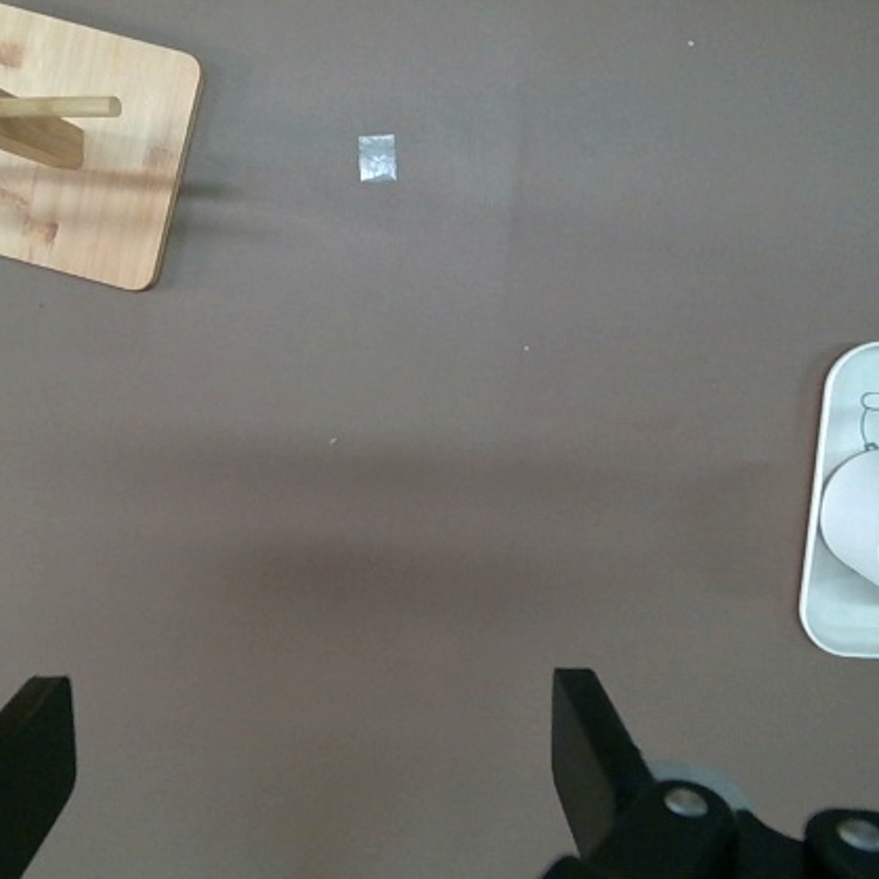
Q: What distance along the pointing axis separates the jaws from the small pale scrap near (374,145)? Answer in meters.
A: Roughly 0.395 meters
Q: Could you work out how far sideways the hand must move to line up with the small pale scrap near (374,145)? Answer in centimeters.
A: Right: 1.3 centimeters
